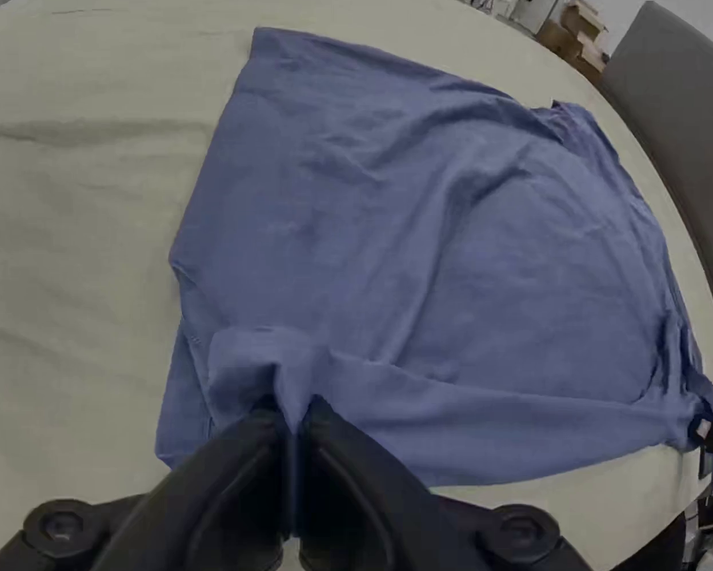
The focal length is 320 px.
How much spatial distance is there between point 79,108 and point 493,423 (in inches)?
15.90

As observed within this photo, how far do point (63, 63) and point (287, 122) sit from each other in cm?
29.4

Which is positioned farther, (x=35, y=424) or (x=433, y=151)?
(x=433, y=151)

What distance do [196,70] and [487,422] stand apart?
380 millimetres

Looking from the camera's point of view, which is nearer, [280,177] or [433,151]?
[280,177]

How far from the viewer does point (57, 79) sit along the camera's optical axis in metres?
0.189

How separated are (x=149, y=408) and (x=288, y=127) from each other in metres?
0.227

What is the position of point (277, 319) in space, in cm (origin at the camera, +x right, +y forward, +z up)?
(-4.1, 16.8, -1.8)

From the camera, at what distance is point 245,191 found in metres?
0.201

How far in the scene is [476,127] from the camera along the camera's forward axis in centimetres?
33.1

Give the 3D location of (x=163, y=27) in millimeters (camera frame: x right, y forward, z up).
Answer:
(-231, 272, 332)

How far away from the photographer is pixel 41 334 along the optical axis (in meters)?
0.120

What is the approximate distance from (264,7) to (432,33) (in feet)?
1.051

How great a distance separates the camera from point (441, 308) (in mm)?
204

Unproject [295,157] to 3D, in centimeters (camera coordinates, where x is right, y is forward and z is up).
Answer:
(-4.4, 22.8, 9.6)

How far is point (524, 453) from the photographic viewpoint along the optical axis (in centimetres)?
17.7

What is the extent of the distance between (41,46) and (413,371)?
574 millimetres

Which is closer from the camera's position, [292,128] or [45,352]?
[45,352]

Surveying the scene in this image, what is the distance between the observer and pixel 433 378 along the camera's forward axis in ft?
0.594

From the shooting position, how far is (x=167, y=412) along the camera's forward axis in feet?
0.427

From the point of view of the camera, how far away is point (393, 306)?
0.188 metres
